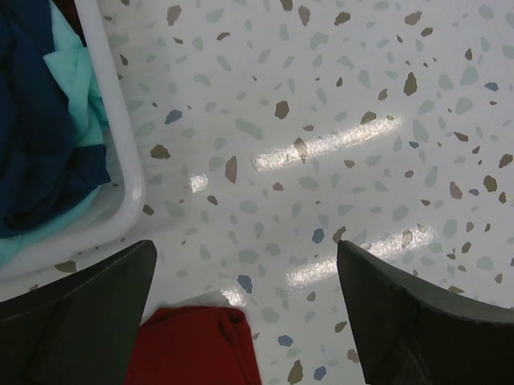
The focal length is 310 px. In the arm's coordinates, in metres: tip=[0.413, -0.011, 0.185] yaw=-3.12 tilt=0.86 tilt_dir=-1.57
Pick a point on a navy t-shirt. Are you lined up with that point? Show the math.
Navy t-shirt: pixel (36, 120)
Going straight down, the gripper lands at: (246, 221)
Error right in the picture ≈ -0.146 m
Error up in the picture ≈ 0.076 m
Picture right, in the arm's axes = (cos(yaw), sin(yaw)) = (cos(-3.12), sin(-3.12)) = (-1.000, -0.022)
Picture up, in the arm's axes = (-sin(yaw), cos(yaw)) = (0.022, -1.000)
Move = error right · picture right + error up · picture up = -0.146 · (-1.000, -0.022) + 0.076 · (0.022, -1.000) = (0.148, -0.073) m
New position = tip + move = (0.413, -0.011) + (0.148, -0.073) = (0.561, -0.084) m
Length of the move = √(0.148² + (-0.073)²) = 0.165 m
Lined up (within 0.02 m)? 0.165 ≥ 0.02, so no
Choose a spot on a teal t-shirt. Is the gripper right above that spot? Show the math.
Teal t-shirt: pixel (76, 76)
Going straight down, the gripper lands at: (246, 221)
Error right in the picture ≈ -0.123 m
Error up in the picture ≈ 0.110 m
Picture right, in the arm's axes = (cos(yaw), sin(yaw)) = (cos(-3.12), sin(-3.12)) = (-1.000, -0.022)
Picture up, in the arm's axes = (-sin(yaw), cos(yaw)) = (0.022, -1.000)
Move = error right · picture right + error up · picture up = -0.123 · (-1.000, -0.022) + 0.110 · (0.022, -1.000) = (0.125, -0.107) m
New position = tip + move = (0.413, -0.011) + (0.125, -0.107) = (0.538, -0.118) m
Length of the move = √(0.125² + (-0.107)²) = 0.165 m
Lined up (within 0.02 m)? 0.165 ≥ 0.02, so no
